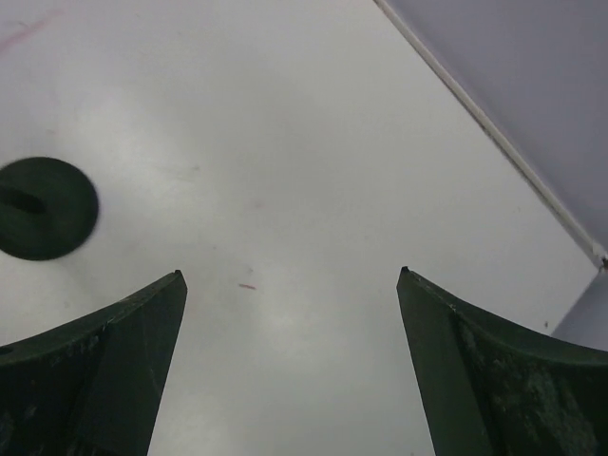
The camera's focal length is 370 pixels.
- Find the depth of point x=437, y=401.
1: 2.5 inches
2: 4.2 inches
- 2: 4.2 inches
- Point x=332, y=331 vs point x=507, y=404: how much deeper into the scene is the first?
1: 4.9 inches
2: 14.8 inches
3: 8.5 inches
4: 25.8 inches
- 2: 14.8 inches
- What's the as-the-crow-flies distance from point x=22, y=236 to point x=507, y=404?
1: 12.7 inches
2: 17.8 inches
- 2: 17.8 inches
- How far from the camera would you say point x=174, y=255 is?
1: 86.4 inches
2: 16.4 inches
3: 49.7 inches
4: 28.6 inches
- 2: 16.4 inches
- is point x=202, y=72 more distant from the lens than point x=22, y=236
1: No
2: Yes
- 2: Yes
